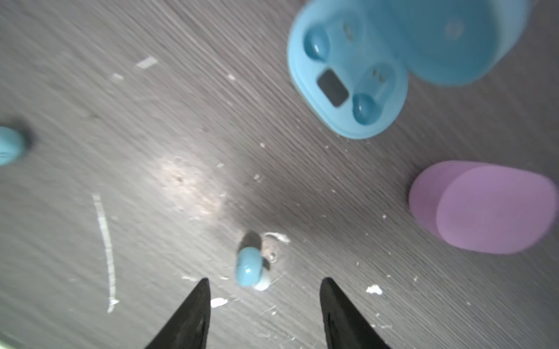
Operator: The gripper should point straight at the closed pink case at pixel (486, 208). How far must it move in each in-plane direction?
Robot: 10.0 centimetres right, 3.5 centimetres up
Operator: The blue charging case at pixel (348, 78): lateral and vertical shift needed to align the TCP?
Robot: 3.4 centimetres right, 8.5 centimetres up
Operator: Would the blue charging case at pixel (348, 78) remain out ahead of the end effector after it moves 5 centimetres forward? (Y/N)
Robot: N
Operator: What distance separates the closed pink case at pixel (486, 208) from the camera?
Robot: 9.0 centimetres
